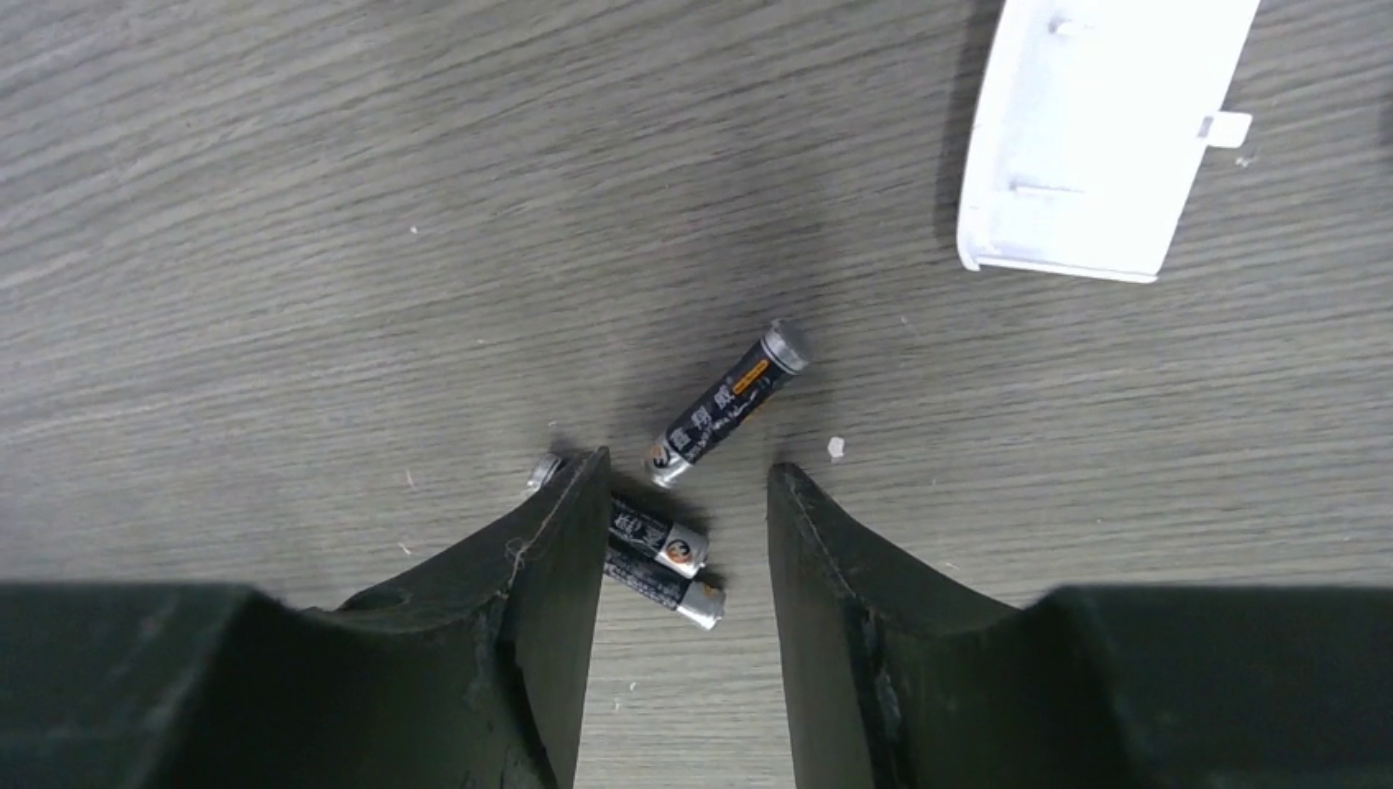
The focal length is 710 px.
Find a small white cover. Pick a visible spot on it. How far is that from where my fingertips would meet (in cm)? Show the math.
Where the fingertips would meet: at (685, 477), depth ≈ 14.9 cm
Small white cover: at (1099, 119), depth ≈ 10.9 cm
Forward = object depth − fingertip depth = 10.9 − 14.9 = -4.0 cm
Right of the fingertips ≈ 6.5 cm
Down from the fingertips ≈ -6.0 cm
Straight-line distance = √(forward² + right² + down²) = √((-4.0)² + 6.5² + (-6.0)²) = 9.7 cm
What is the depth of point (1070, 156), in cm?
11.2
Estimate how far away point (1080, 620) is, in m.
0.04
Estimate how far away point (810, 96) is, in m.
0.12
